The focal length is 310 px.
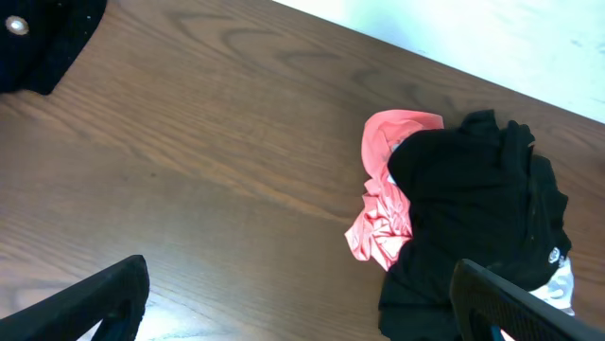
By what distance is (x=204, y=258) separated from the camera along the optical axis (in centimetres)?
43.3

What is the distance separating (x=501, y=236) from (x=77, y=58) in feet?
2.202

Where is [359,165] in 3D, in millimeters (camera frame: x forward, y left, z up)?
(498, -97, 6)

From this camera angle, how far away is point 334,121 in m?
0.511

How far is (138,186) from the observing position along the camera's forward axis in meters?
0.445

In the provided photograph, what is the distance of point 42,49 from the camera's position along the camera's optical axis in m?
0.468

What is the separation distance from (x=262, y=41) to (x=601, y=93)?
586 mm

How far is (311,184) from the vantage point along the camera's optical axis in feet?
1.573

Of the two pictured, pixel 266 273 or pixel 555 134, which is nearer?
pixel 266 273

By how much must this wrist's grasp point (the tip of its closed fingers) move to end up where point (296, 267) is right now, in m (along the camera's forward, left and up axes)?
(0.351, 0.005, -0.108)

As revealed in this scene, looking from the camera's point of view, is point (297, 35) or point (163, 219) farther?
point (297, 35)

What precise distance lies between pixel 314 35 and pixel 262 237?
1.187 ft

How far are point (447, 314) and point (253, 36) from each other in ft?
1.712

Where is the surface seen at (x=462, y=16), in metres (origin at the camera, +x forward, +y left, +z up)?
(0.468, -0.251, 0.234)

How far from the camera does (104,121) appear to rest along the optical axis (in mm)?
462

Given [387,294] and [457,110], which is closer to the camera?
[387,294]

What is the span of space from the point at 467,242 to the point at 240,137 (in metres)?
0.354

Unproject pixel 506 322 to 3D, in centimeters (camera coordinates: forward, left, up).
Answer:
(6.9, -4.7, -3.5)

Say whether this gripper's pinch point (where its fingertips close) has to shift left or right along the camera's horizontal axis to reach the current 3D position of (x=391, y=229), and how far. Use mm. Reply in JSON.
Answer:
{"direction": "right", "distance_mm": 135}

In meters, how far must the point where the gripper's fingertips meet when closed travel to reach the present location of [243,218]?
0.370

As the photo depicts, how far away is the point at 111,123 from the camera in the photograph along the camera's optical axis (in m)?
0.462

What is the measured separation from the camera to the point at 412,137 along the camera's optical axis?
17.86 inches

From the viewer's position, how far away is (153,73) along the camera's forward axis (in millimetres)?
491

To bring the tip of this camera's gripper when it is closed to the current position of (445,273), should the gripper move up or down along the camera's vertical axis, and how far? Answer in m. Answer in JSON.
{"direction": "down", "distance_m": 0.101}

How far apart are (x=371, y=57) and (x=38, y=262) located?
0.598 metres
